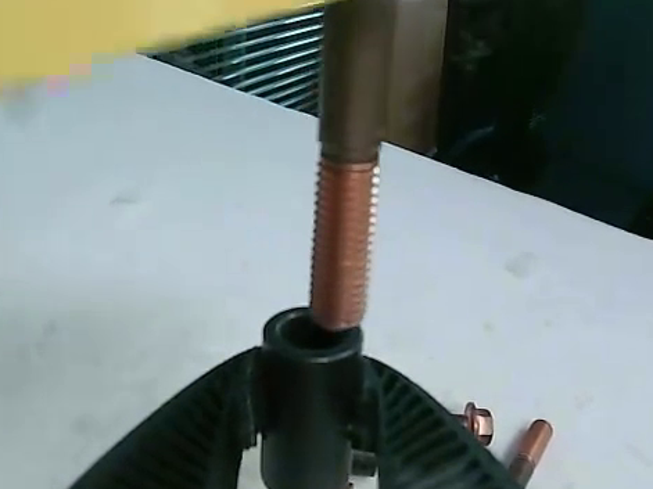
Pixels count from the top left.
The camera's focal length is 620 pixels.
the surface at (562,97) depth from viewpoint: 45.8 centimetres
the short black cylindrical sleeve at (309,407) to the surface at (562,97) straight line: 40.9 centimetres
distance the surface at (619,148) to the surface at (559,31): 11.7 centimetres
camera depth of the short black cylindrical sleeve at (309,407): 11.3 centimetres
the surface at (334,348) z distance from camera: 11.4 centimetres
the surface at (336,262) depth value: 10.7 centimetres
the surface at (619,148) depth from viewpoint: 43.7 centimetres
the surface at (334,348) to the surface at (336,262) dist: 1.8 centimetres
